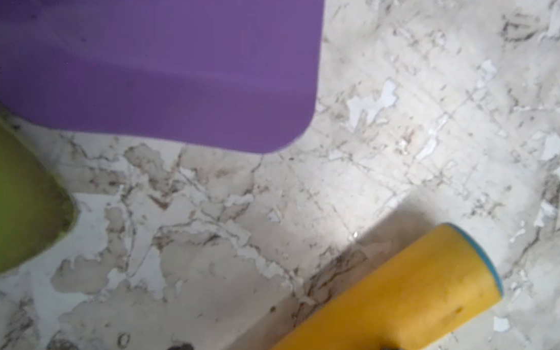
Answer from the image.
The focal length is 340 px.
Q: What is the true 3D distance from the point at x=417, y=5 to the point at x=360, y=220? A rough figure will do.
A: 6 cm
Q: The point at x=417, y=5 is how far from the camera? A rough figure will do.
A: 10 cm
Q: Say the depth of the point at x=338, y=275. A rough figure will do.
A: 11 cm
